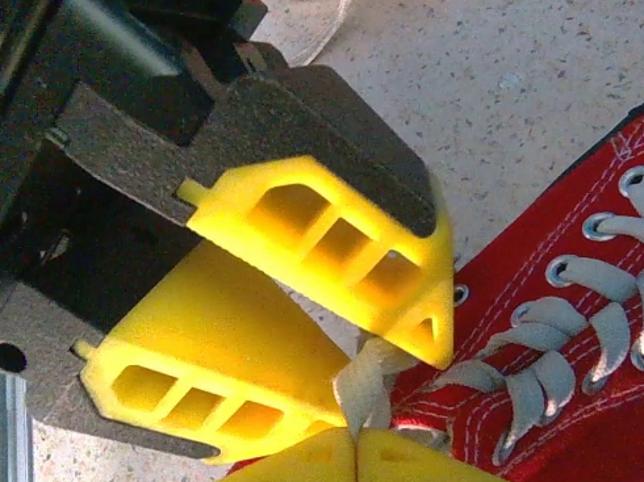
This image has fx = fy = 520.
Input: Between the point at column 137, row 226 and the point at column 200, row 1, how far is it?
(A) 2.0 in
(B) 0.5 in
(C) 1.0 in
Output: A
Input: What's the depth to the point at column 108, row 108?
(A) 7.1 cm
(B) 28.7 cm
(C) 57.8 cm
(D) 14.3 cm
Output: A
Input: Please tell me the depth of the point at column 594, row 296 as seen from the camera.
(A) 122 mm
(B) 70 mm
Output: A
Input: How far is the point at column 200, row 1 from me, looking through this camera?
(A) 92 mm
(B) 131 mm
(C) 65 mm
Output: A
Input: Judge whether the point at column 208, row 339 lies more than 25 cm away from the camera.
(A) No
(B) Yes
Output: A
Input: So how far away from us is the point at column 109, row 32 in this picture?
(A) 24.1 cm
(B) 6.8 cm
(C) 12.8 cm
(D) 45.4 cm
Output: B
